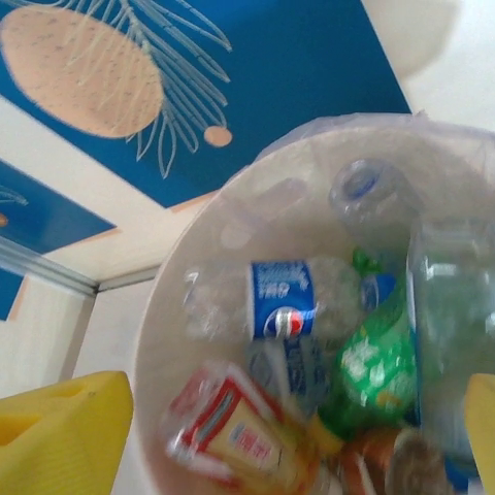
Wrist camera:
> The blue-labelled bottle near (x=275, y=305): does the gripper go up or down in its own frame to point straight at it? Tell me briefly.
You'd move down.
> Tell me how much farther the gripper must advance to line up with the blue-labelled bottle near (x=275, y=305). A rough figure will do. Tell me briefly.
155 millimetres or so.
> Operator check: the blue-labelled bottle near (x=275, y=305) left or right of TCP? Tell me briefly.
Left for the blue-labelled bottle near (x=275, y=305).
